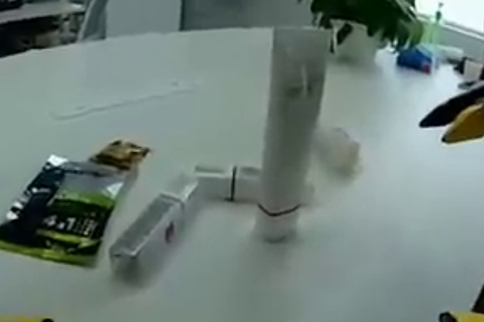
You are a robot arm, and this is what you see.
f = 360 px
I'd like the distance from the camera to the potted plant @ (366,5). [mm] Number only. 943
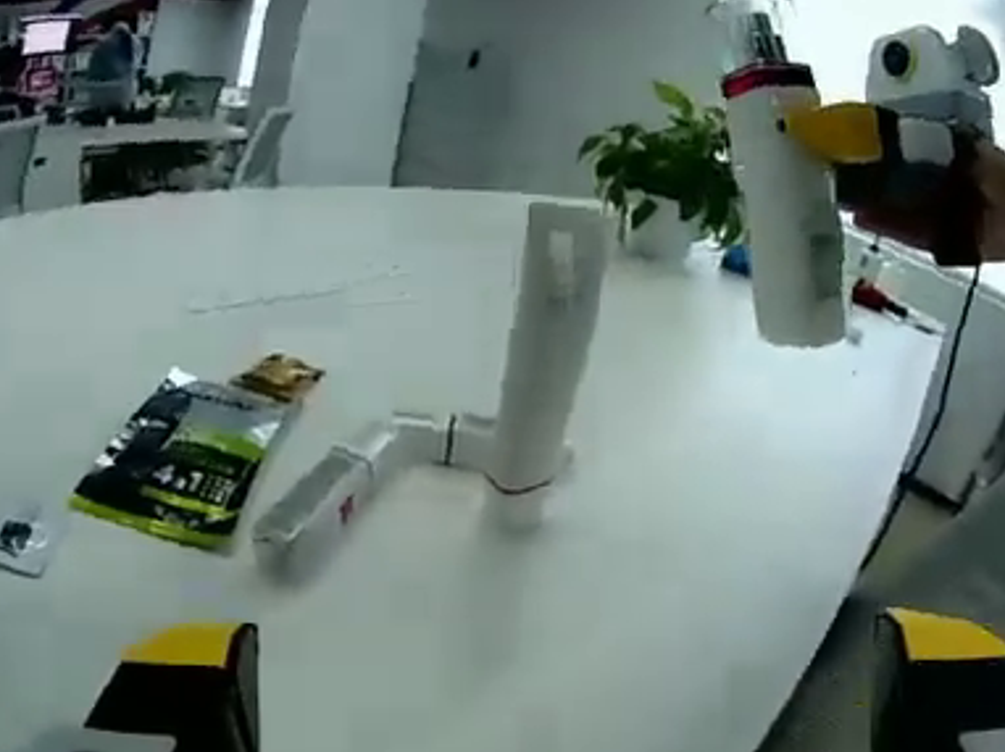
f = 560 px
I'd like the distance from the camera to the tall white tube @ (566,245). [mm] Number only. 252
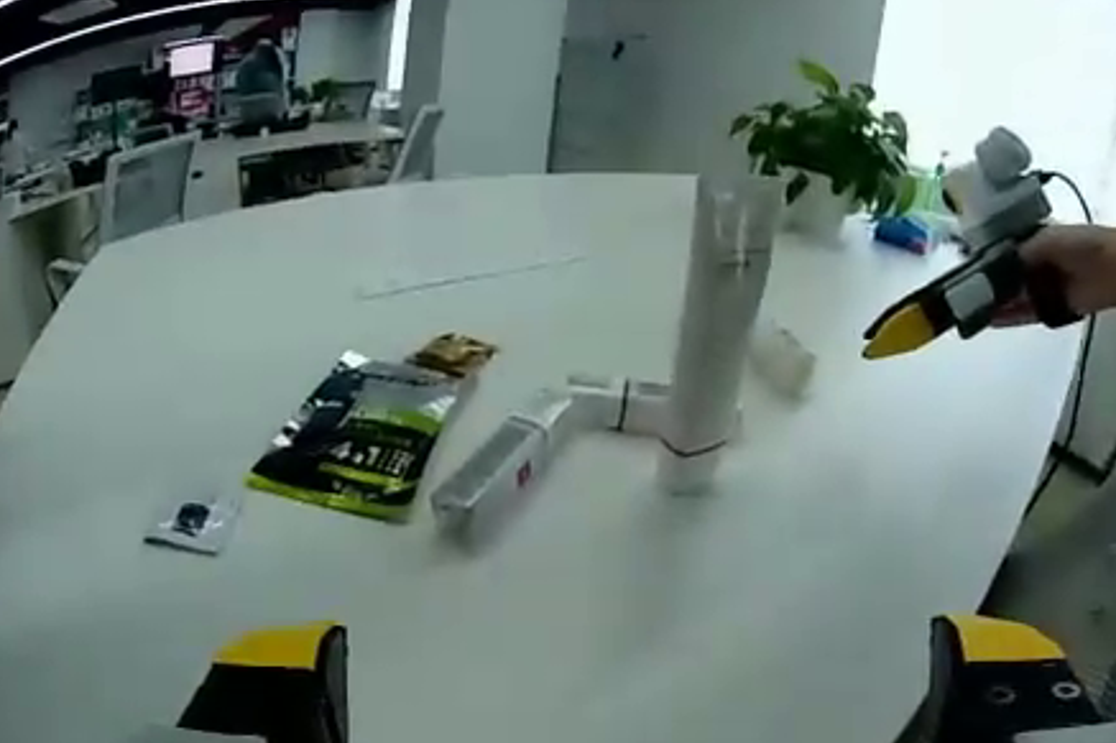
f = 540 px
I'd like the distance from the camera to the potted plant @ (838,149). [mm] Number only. 932
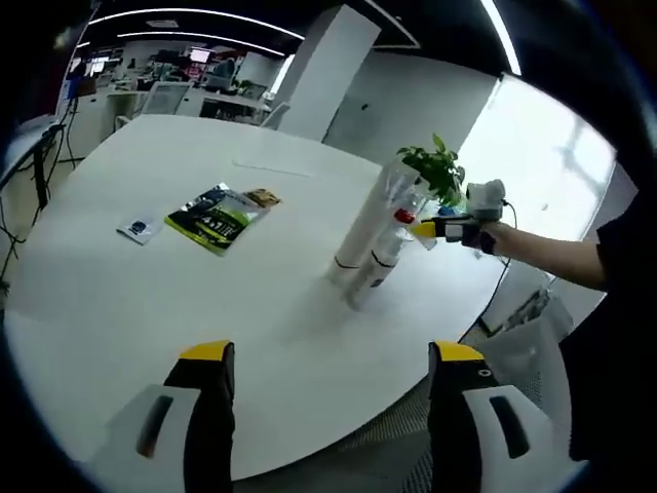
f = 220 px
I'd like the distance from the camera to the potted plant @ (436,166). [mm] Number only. 897
